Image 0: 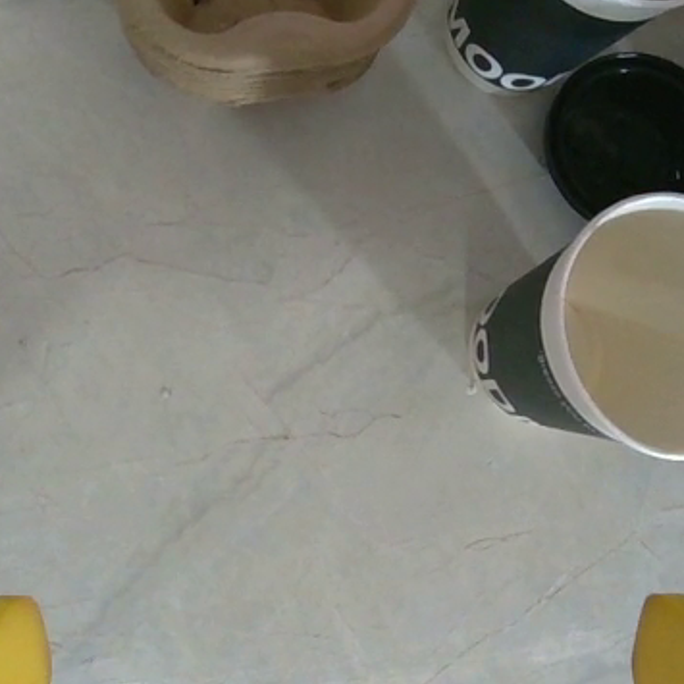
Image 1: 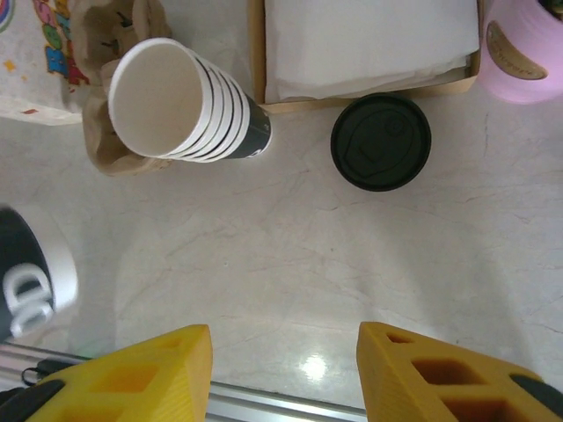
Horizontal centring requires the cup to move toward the right.
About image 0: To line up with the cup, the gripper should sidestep right.
